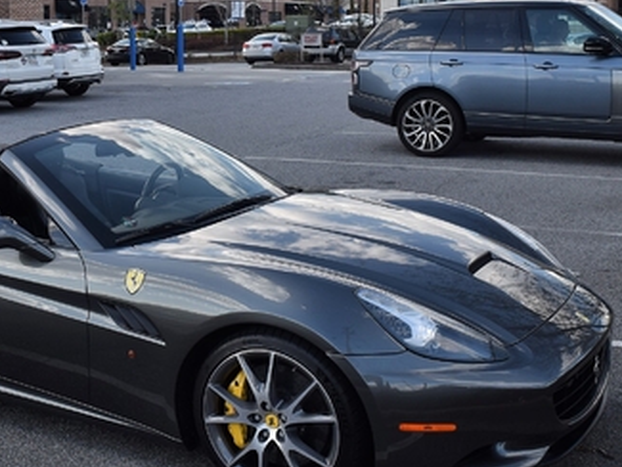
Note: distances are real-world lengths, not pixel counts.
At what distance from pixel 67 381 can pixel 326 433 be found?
109 centimetres

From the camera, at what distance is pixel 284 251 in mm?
4034

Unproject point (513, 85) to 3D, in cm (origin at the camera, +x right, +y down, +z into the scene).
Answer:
(228, -168, 1226)

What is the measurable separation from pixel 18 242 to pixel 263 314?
110 cm

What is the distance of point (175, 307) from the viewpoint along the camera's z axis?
3.85 metres

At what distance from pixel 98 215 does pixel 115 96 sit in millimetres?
19160

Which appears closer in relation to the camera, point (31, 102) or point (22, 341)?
point (22, 341)

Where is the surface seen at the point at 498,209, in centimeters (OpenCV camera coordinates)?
(162, -21, 950)

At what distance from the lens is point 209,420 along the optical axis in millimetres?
3836

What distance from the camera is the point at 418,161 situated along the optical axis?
41.1ft

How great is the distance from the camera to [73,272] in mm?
4077

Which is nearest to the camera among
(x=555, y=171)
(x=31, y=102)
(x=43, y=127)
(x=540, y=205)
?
(x=540, y=205)

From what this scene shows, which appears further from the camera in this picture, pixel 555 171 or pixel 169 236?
pixel 555 171

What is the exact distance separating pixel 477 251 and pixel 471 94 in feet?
27.3

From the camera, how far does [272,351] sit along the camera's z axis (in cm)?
368

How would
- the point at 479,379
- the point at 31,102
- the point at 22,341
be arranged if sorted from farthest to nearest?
the point at 31,102 > the point at 22,341 > the point at 479,379

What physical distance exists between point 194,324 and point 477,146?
34.4ft

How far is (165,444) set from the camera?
4101 mm

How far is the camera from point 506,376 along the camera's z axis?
11.8 ft

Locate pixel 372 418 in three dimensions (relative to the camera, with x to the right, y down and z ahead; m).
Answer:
(0.20, 0.61, 3.58)

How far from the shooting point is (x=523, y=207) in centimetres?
962

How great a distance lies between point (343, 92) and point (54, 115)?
7.55 metres

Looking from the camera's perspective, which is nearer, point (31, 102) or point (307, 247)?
point (307, 247)
